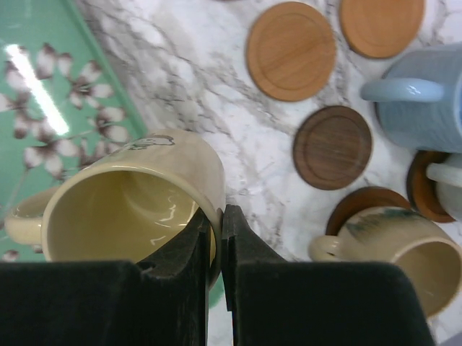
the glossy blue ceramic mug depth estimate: 21.9 cm
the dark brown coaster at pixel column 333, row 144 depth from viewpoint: 29.8 cm
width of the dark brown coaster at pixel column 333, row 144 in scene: 8.9 cm
